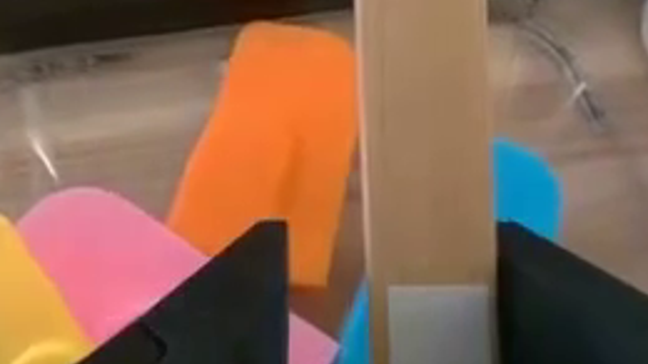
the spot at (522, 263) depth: 0.09 meters
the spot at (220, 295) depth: 0.08 meters
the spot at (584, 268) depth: 0.09 meters
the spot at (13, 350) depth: 0.13 meters
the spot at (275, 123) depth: 0.17 meters
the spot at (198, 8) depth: 0.19 meters
